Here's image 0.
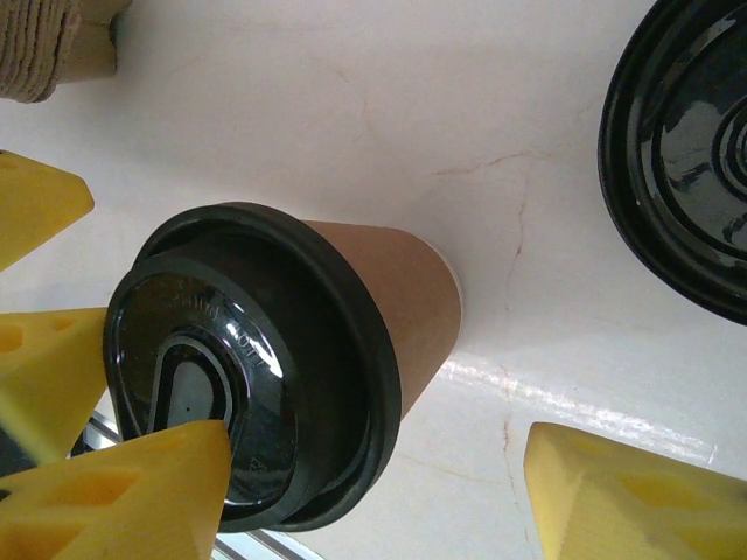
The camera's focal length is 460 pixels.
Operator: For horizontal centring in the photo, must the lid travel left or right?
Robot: Right
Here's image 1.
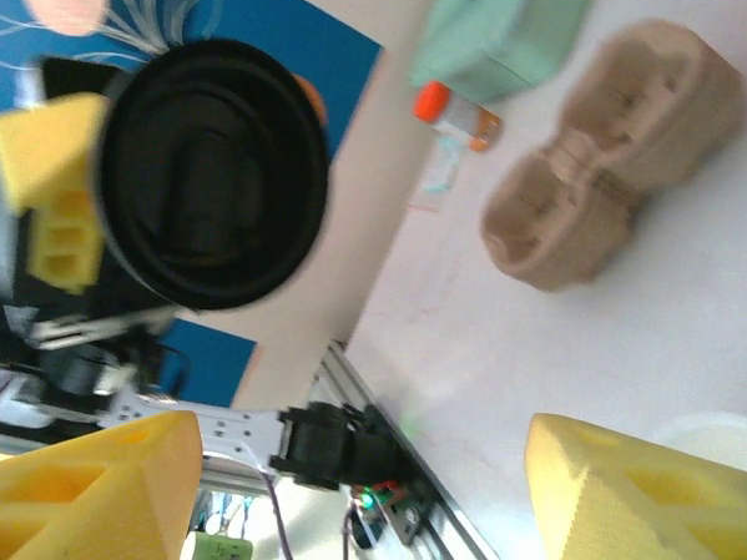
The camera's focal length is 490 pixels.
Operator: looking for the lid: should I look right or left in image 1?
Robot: Left
